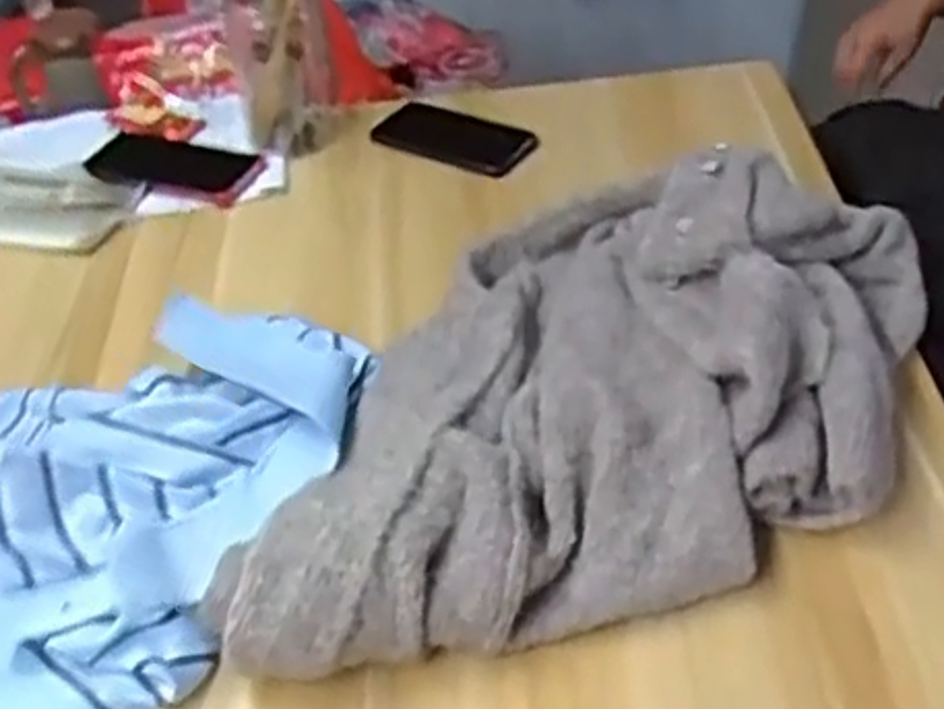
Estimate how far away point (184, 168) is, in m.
1.140
